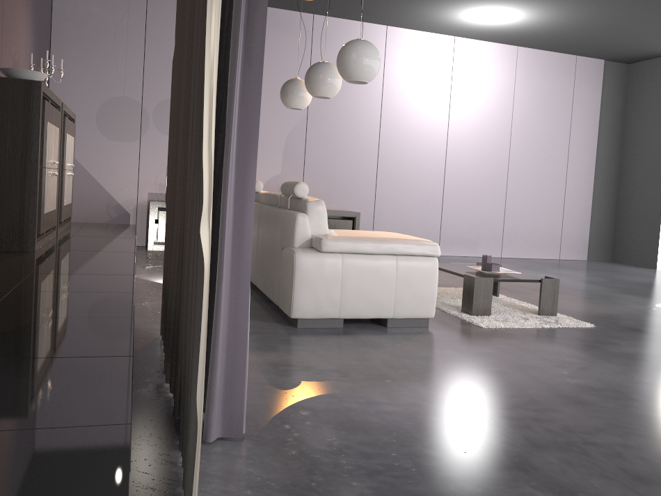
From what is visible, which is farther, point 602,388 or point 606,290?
point 606,290

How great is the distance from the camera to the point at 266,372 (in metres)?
2.74

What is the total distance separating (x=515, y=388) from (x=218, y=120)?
1.71 meters

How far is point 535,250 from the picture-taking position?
899 centimetres

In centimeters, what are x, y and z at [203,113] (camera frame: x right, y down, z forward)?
(-30, -32, 145)

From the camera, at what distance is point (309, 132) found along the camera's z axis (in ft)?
25.6

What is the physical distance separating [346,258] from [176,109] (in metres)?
1.35

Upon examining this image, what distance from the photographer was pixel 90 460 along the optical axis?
1.14 m

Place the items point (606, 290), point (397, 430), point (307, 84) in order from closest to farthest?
point (397, 430), point (307, 84), point (606, 290)

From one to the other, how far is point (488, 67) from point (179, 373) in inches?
295

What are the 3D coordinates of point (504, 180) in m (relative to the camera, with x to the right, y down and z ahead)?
(2.47, -0.96, 8.71)

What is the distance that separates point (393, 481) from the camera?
1.79 meters

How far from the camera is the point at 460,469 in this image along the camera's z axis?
74.5 inches

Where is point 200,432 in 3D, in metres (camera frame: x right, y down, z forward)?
(-0.32, 0.46, 1.57)

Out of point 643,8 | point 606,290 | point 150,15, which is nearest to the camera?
point 606,290

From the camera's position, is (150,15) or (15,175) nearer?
(15,175)

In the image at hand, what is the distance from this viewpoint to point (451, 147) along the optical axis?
841cm

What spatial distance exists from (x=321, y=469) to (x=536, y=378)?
146cm

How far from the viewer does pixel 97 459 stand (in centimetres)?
115

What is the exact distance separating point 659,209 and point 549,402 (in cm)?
717

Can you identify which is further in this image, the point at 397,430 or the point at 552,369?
the point at 552,369

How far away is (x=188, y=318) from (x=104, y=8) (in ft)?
20.9

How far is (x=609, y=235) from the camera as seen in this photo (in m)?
9.39
